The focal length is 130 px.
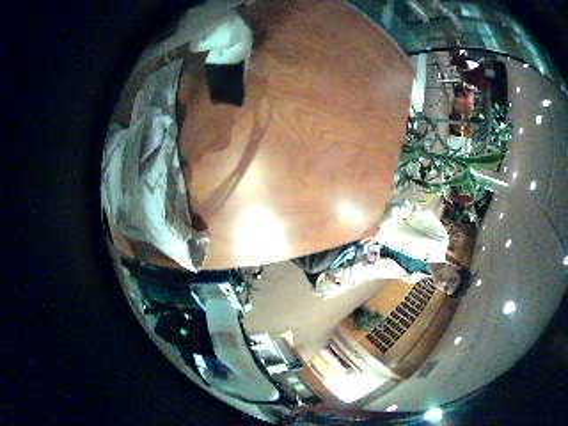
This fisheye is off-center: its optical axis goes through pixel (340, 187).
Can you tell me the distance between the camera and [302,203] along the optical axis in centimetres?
24.8

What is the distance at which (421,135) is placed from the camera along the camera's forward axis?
62.4cm

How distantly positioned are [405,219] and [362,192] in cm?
57.7

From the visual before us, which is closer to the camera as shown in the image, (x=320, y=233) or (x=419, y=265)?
(x=320, y=233)

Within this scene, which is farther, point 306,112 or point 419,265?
point 419,265

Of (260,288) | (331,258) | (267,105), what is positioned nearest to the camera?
(267,105)

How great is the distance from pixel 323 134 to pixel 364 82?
0.16m

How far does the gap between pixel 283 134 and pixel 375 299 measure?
525.3 cm

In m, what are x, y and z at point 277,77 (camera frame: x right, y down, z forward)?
(-0.094, -0.166, 0.151)

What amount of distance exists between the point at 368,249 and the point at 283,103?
774mm

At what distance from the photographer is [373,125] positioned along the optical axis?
295 mm

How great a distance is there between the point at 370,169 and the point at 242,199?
28.5cm

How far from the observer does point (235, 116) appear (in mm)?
138

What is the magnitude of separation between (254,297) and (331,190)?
1.75m

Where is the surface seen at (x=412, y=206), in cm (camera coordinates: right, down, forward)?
(44.6, 11.9, 75.9)

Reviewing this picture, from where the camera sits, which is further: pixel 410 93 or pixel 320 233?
pixel 410 93

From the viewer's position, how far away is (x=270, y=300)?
1.20 metres

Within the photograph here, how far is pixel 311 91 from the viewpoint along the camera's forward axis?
0.19 meters

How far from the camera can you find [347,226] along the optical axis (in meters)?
0.35

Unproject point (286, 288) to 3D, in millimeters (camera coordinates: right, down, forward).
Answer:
(-655, 1226, 1302)

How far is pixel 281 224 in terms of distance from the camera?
0.764ft

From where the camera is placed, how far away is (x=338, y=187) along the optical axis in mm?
289

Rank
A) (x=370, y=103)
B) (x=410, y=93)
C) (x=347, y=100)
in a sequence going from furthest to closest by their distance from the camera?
(x=410, y=93), (x=370, y=103), (x=347, y=100)
